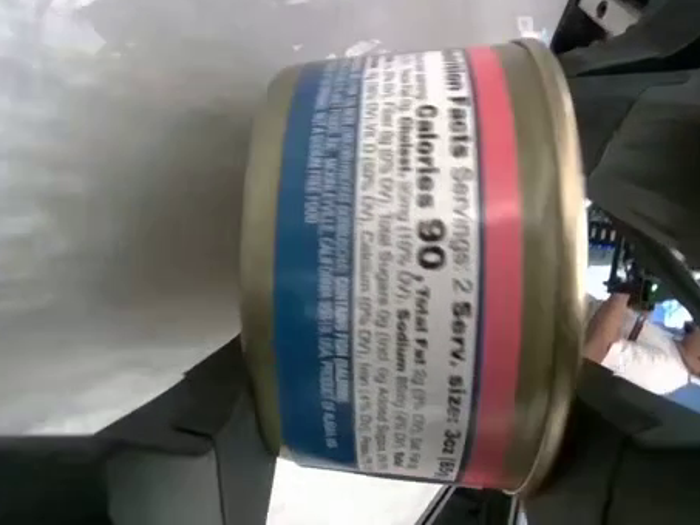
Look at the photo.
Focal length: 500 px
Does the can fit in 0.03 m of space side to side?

No.

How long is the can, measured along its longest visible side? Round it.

0.06 m.

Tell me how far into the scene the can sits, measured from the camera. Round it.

0.06 m.

